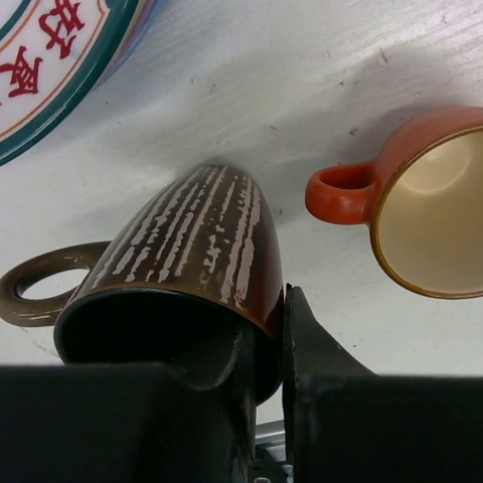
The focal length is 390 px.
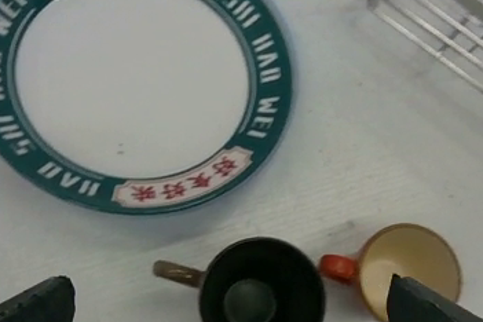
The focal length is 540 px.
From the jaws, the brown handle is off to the left as seen in the photo.
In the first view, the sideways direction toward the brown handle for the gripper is left.
